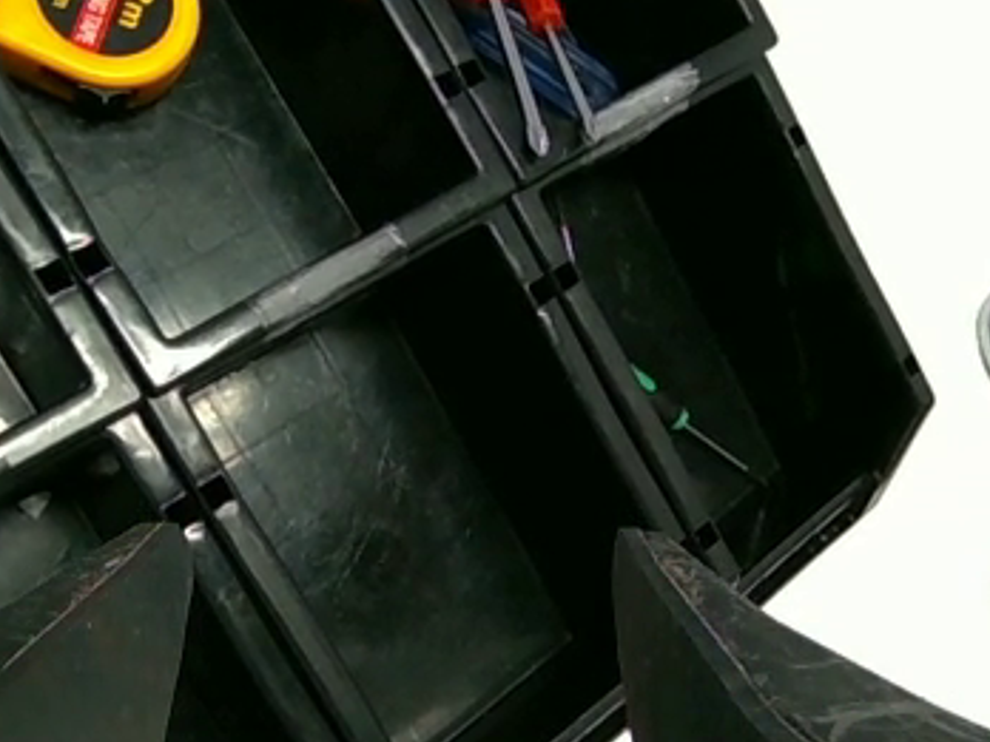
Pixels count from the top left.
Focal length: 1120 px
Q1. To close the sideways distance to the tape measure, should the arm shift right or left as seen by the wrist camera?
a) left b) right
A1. a

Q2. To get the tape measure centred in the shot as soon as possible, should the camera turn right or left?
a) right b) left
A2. b

